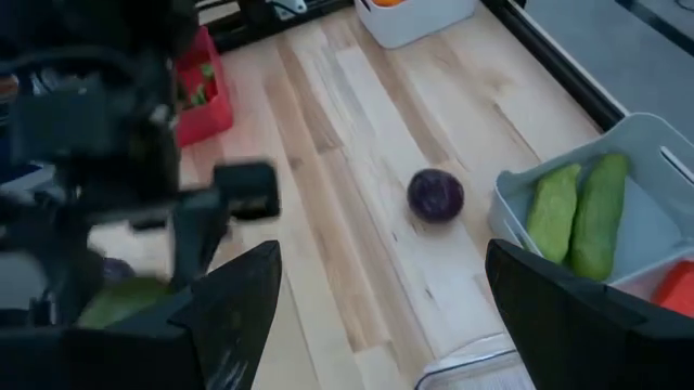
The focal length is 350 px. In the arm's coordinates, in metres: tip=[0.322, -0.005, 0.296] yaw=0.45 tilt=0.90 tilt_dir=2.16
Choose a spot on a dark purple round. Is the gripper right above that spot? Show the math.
Dark purple round: at (435, 189)
Going straight down, the gripper lands at: (411, 360)
Gap right in the picture ~ 0.041 m
Gap up in the picture ~ 0.168 m
Picture right, in the arm's axes = (cos(yaw), sin(yaw)) = (cos(0.45), sin(0.45)) = (0.900, 0.435)
Picture up, in the arm's axes = (-sin(yaw), cos(yaw)) = (-0.435, 0.900)
Move = gap right * picture right + gap up * picture up = 0.041 * (0.900, 0.435) + 0.168 * (-0.435, 0.900) = (-0.036, 0.169) m
Goal = tip + move = (0.322, -0.005) + (-0.036, 0.169) = (0.286, 0.164) m
Distance to move = sqrt((-0.036)**2 + 0.169**2) = 0.173 m
Lined up (within 0.02 m)? 0.173 >= 0.02, so no
